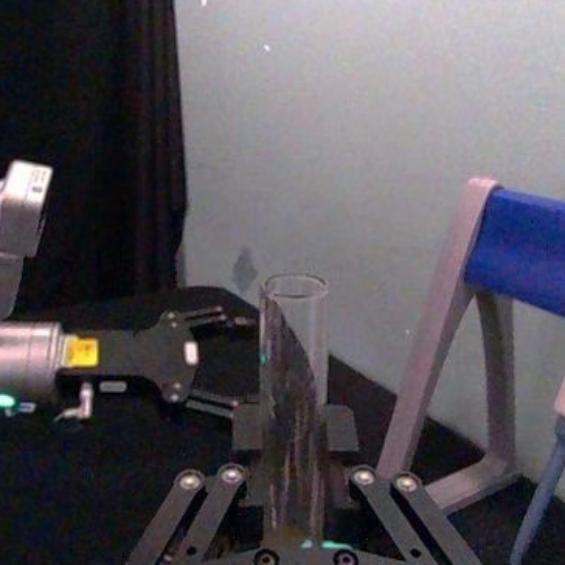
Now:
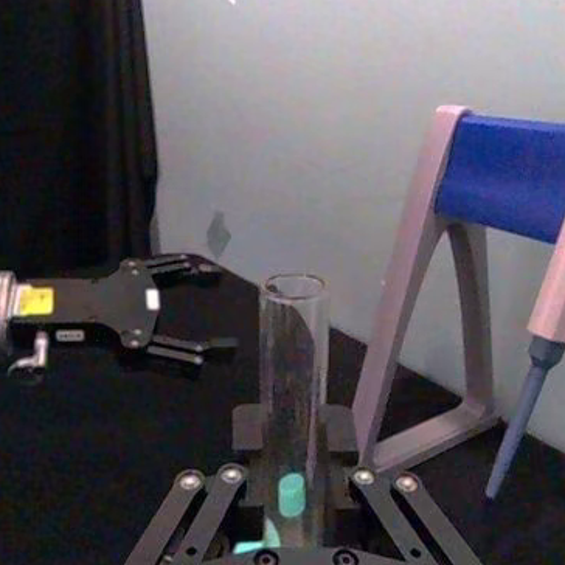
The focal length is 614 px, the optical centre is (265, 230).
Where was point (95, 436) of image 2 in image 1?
[128, 478]
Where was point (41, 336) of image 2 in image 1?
[86, 386]
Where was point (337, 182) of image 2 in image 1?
[365, 230]
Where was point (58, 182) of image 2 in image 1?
[89, 212]
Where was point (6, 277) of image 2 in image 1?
[55, 328]
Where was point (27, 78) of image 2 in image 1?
[64, 112]
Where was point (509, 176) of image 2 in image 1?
[538, 253]
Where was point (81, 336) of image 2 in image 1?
[123, 387]
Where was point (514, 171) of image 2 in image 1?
[543, 249]
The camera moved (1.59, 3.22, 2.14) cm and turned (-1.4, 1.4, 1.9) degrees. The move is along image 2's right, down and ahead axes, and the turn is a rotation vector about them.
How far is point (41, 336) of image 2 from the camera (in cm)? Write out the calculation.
Match in image 1: (86, 386)
Lens distortion: small
With the camera's turn undone = (86, 386) rotated by (1.4, -1.4, -1.9) degrees = (76, 377)
Parallax in y = 377 - 336 = 41 px
Pixels from centre = 377 - 230 = 147 px
Depth = (focal length × move down - pixels from centre × move ahead) / parallax = (614 × 3.22 - 147 × 2.14) / 41 = (1977.08 - 314.58) / 41 = 1662.5 / 41 = 40.5 cm
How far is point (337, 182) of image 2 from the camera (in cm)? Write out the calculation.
Match in image 1: (365, 230)
Lens distortion: small
With the camera's turn undone = (365, 230) rotated by (1.4, -1.4, -1.9) degrees = (349, 212)
Parallax in y = 212 - 182 = 30 px
Pixels from centre = 212 - 230 = -18 px
Depth = (focal length × move down - pixels from centre × move ahead) / parallax = (614 × 3.22 - (-18) × 2.14) / 30 = (1977.08 - (-38.52)) / 30 = 2015.6 / 30 = 67.2 cm
